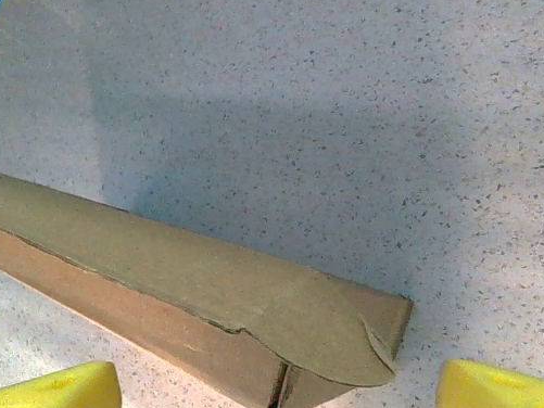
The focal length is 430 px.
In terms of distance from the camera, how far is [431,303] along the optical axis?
0.276 metres

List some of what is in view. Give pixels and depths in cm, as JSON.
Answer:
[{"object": "paper box", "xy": [171, 285], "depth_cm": 14.0}]

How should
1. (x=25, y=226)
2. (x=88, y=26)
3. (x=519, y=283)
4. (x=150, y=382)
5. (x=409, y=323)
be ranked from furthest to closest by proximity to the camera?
(x=88, y=26), (x=150, y=382), (x=409, y=323), (x=519, y=283), (x=25, y=226)

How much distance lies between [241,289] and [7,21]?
74.3 centimetres

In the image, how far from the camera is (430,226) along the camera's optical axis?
0.291m

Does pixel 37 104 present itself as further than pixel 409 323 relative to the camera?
Yes

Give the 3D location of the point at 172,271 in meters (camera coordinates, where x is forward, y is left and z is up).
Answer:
(0.150, 0.035, -0.024)

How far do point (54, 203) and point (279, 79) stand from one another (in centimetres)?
24.3

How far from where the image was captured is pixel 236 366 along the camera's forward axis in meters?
0.149

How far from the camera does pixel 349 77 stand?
1.173 ft

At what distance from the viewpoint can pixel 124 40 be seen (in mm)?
517

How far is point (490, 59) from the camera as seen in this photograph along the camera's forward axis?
1.013 feet

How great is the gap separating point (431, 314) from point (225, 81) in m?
0.283

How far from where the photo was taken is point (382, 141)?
327 millimetres

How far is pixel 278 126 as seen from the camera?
374mm

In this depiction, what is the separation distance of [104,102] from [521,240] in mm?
445

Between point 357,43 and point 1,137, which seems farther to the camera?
point 1,137

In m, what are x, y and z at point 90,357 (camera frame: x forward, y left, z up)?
(0.393, 0.172, -0.145)
